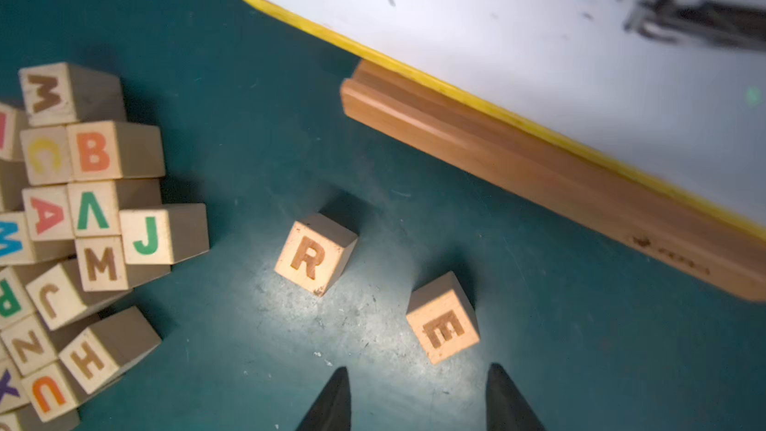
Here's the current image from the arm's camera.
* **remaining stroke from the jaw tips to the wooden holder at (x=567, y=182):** 6 centimeters
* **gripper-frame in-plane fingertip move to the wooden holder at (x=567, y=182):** right by 6 centimeters, up by 4 centimeters
